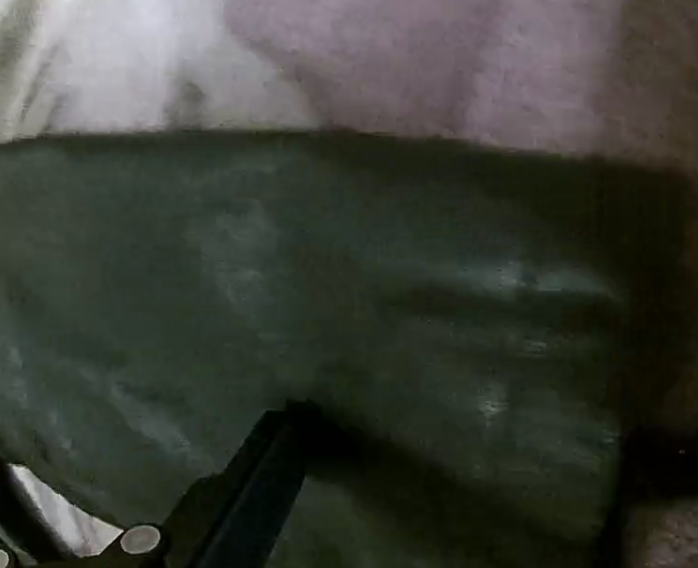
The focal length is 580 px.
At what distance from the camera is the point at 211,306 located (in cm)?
12.4

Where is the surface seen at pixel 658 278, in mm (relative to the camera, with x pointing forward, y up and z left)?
(79, 1, -47)

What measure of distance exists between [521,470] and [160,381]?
0.089m

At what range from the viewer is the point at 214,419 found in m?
0.132

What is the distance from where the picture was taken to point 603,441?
0.289ft

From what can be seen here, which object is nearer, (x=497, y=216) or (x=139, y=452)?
(x=497, y=216)

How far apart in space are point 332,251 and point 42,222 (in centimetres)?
9.9

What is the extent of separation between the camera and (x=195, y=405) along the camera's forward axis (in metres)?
0.134

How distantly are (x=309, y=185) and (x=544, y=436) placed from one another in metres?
0.061

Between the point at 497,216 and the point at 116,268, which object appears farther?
the point at 116,268

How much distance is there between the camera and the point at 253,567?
0.301 ft

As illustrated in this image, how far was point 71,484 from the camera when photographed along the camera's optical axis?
6.97 inches

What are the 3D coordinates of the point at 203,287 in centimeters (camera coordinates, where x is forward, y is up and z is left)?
(12.3, -0.1, 3.2)

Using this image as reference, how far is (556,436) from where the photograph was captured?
0.301 feet

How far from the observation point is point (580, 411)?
0.089 meters

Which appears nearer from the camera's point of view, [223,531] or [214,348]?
[223,531]

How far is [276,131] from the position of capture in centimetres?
10.7

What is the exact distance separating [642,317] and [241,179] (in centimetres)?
7.8

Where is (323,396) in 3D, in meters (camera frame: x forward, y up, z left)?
(0.115, -0.022, 0.006)

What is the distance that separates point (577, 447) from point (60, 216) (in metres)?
0.139
